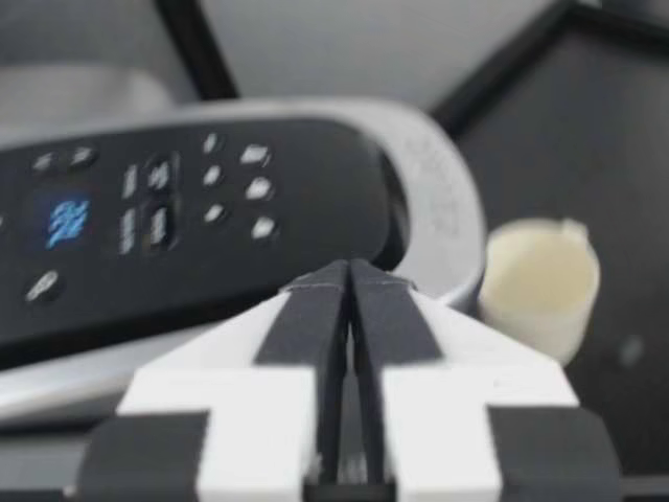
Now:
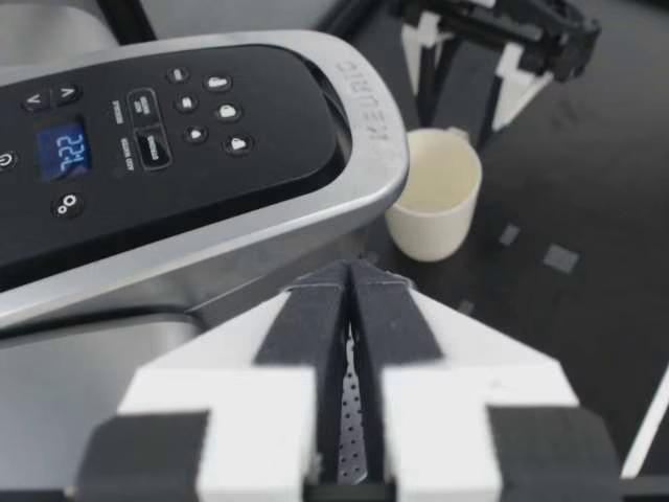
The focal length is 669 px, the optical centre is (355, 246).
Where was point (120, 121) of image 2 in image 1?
[130, 191]
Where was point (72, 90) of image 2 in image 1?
[88, 154]
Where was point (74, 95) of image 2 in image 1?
[88, 160]
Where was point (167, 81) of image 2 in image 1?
[198, 150]
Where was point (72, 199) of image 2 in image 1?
[49, 281]
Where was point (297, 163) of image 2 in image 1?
[332, 259]
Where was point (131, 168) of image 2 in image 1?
[126, 250]
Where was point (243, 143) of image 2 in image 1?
[268, 228]
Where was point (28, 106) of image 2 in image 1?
[35, 171]
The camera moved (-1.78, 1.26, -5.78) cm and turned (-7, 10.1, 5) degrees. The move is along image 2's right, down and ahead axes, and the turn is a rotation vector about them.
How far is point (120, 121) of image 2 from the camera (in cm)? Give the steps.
In image 1: (130, 191)
Lens distortion: small
Without the rotation = (130, 191) rotated by (7, -10.1, -5) degrees = (-25, 127)
Disparity in x = -25 - 120 = -145 px
Pixels from centre = -25 - 355 = -380 px
Depth = (focal length * move right - pixels from centre * move ahead) / disparity = (669 * (-1.78) - (-380) * (-5.78)) / (-145) = (-1190.82 - 2196.4) / (-145) = -3387.22 / (-145) = 23.4 cm
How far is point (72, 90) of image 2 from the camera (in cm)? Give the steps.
In image 1: (88, 154)
Lens distortion: small
Without the rotation = (88, 154) rotated by (7, -10.1, -5) degrees = (-81, 88)
Disparity in x = -81 - 72 = -153 px
Pixels from centre = -81 - 355 = -436 px
Depth = (focal length * move right - pixels from centre * move ahead) / disparity = (669 * (-1.78) - (-436) * (-5.78)) / (-153) = (-1190.82 - 2520.08) / (-153) = -3710.9 / (-153) = 24.3 cm
